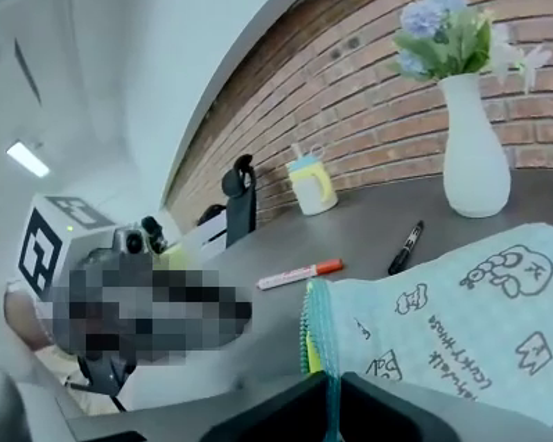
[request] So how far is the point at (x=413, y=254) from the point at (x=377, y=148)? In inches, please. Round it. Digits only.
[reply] 20
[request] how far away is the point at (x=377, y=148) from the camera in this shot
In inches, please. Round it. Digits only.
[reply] 24
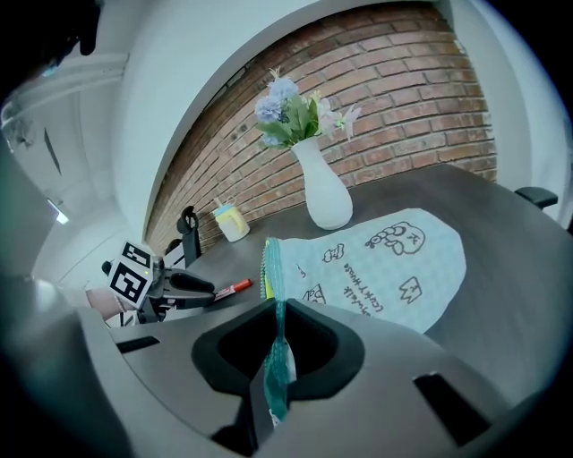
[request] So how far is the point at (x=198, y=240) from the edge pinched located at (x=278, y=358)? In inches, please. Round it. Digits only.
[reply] 32
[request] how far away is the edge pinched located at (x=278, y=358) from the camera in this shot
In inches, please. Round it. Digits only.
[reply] 4
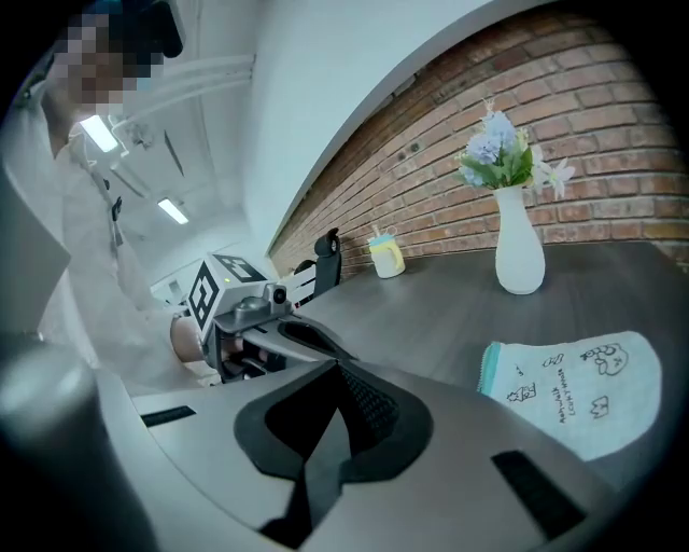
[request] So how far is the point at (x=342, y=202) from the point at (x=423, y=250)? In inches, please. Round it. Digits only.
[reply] 23
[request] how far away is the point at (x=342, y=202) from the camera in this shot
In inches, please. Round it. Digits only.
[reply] 39
